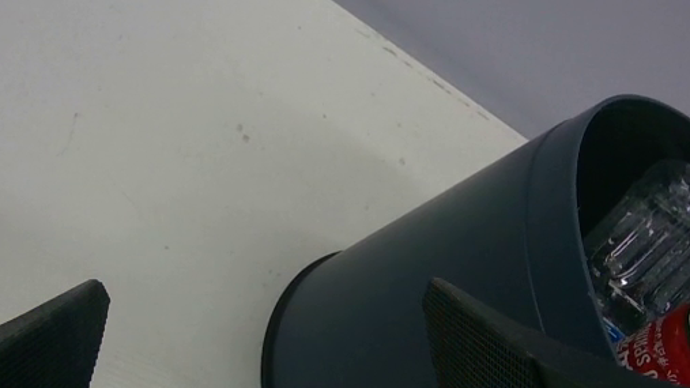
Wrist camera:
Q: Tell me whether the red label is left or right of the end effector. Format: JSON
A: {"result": "right"}
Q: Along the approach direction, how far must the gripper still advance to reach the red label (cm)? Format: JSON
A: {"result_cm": 1.9}
